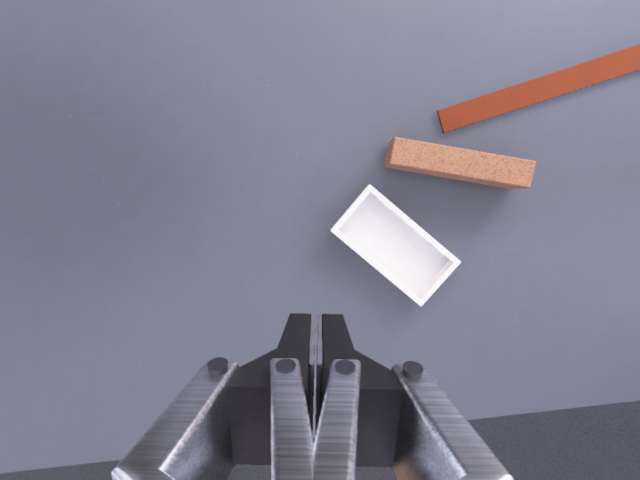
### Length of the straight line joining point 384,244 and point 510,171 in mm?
117

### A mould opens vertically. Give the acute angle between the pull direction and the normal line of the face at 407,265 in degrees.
0

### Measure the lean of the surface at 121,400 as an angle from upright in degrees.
90

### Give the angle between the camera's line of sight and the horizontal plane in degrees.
84

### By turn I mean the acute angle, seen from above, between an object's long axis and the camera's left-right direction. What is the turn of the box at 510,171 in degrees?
10

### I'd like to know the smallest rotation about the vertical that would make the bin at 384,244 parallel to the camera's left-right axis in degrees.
40

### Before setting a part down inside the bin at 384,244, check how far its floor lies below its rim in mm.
13

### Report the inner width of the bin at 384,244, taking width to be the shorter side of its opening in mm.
43

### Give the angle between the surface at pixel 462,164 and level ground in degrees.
0

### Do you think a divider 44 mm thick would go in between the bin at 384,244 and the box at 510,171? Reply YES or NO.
NO

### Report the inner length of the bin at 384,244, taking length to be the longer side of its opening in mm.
94

